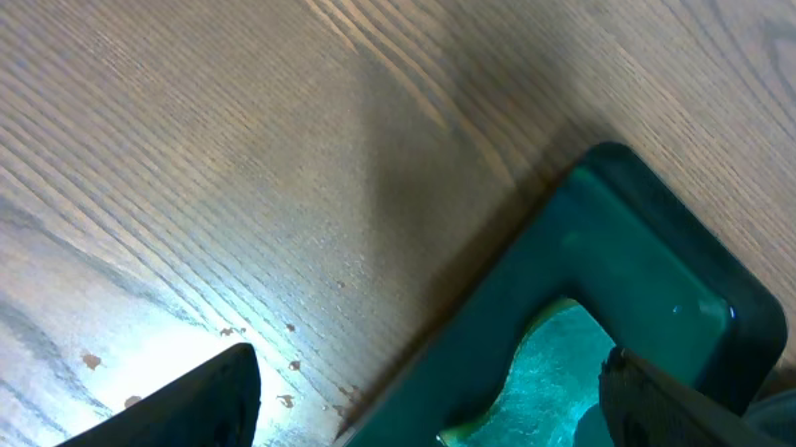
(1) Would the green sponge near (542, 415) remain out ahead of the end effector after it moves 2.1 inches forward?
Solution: Yep.
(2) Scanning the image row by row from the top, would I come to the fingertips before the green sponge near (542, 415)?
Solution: Yep.
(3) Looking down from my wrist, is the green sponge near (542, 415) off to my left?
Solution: Nope.
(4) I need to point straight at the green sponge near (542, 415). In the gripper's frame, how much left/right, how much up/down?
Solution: Right by 2.6 inches / down by 5.6 inches.
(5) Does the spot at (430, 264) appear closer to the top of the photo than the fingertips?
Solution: Yep.
